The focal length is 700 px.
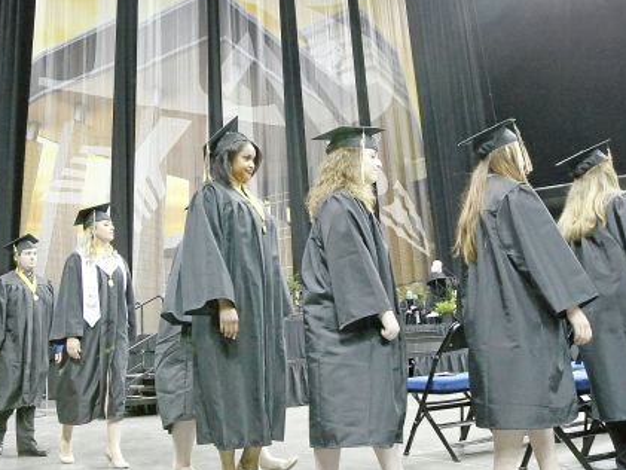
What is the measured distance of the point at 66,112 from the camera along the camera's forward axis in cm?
958

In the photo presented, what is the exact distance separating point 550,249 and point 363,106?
1037 centimetres

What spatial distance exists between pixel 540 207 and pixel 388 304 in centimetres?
69

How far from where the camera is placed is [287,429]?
623 cm

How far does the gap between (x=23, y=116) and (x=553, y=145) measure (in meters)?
11.0

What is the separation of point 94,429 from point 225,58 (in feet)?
21.1

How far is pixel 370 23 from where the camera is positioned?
13258 mm

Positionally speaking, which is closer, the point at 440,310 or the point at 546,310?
the point at 546,310

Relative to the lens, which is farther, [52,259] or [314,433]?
[52,259]

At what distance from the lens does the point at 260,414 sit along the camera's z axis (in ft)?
9.84

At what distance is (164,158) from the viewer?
10285mm

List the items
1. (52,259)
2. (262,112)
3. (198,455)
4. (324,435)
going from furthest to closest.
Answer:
(262,112)
(52,259)
(198,455)
(324,435)

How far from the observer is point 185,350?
12.3 feet

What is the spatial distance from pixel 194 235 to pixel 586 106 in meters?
13.8

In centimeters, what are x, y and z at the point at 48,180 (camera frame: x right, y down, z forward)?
(-356, -73, 927)

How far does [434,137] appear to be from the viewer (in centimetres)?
1391

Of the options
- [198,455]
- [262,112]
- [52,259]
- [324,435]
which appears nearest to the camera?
[324,435]

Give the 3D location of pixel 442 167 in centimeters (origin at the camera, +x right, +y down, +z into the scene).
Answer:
(252, -134, 1383)

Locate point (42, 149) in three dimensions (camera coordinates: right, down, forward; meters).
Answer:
(-3.65, -1.15, 9.26)

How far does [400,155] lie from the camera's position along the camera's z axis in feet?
43.4

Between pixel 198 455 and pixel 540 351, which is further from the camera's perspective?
pixel 198 455

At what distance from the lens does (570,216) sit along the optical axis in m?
3.24

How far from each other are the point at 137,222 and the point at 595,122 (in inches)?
395
